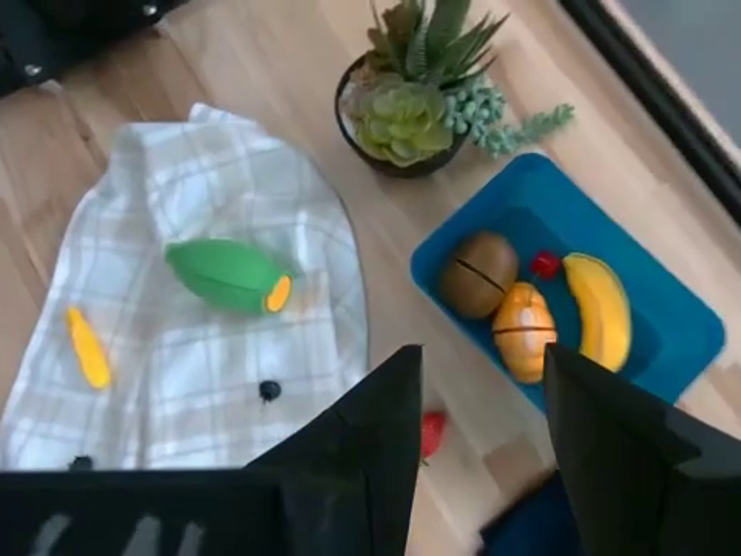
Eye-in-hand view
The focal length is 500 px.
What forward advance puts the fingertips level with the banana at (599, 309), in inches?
~9.1 inches
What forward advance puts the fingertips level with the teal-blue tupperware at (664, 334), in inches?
~9.8 inches
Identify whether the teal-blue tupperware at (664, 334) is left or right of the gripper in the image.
Right
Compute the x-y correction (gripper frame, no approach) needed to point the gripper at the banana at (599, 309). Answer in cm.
10.1 centimetres to the right and 9.1 centimetres down
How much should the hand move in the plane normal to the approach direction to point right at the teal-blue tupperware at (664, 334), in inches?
6.3 inches to the right and 4.7 inches down
